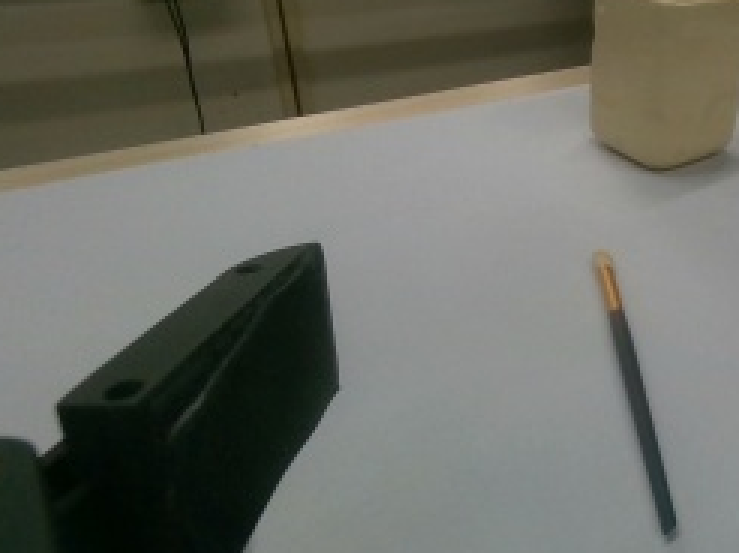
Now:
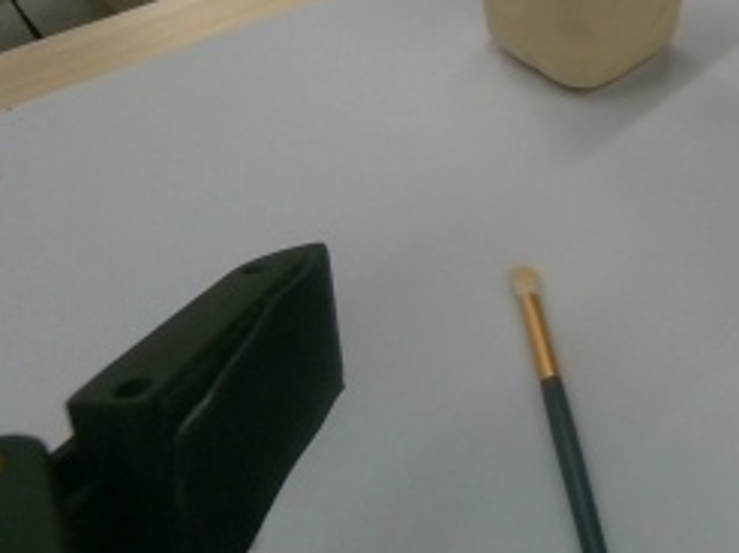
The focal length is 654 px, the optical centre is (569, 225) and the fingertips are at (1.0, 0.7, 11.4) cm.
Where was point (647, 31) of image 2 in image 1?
[708, 128]
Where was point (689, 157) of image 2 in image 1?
[736, 213]
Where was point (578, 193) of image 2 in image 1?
[647, 223]
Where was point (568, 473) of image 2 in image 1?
[629, 381]
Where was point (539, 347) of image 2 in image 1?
[609, 294]
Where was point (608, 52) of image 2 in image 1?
[679, 135]
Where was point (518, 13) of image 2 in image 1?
[614, 111]
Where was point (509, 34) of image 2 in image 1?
[605, 127]
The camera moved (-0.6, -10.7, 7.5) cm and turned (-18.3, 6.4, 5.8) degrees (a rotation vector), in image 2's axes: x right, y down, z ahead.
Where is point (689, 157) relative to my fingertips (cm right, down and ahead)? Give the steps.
In image 1: (736, 213)
Lens distortion: small
Corrected for the turn = (736, 213) rotated by (18.3, -6.4, -5.8) degrees = (654, -16)
Shift in y = -16 - 157 = -173 px
Pixels from centre = -16 - 225 = -241 px
Depth = (focal length × move down - pixels from centre × move ahead) / shift = (654 × (-10.7) - (-241) × 7.5) / (-173) = (-6997.8 - (-1807.5)) / (-173) = -5190.3 / (-173) = 30.0 cm
Right of the camera = (x - centre x) × depth / focal length = (689 - 569) × 30.0 / 654 = 5.5 cm
Down from the camera = (y - centre y) × depth / focal length = (157 - 225) × 30.0 / 654 = -3.1 cm
Offset = (right, down, depth) - fingertips = (5.5, -3.1, 30.0) - (1.0, 0.7, 11.4) = (4.5, -3.8, 18.6) cm
Between the fingers? no
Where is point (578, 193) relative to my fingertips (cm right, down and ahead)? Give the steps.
In image 1: (647, 223)
Lens distortion: small
Corrected for the turn = (647, 223) rotated by (18.3, -6.4, -5.8) degrees = (564, 3)
Shift in y = 3 - 193 = -190 px
Pixels from centre = 3 - 225 = -222 px
Depth = (focal length × move down - pixels from centre × move ahead) / shift = (654 × (-10.7) - (-222) × 7.5) / (-190) = (-6997.8 - (-1665)) / (-190) = -5332.8 / (-190) = 28.1 cm
Right of the camera = (x - centre x) × depth / focal length = (578 - 569) × 28.1 / 654 = 0.4 cm
Down from the camera = (y - centre y) × depth / focal length = (193 - 225) × 28.1 / 654 = -1.4 cm
Offset = (right, down, depth) - fingertips = (0.4, -1.4, 28.1) - (1.0, 0.7, 11.4) = (-0.6, -2.1, 16.7) cm
Between the fingers? no
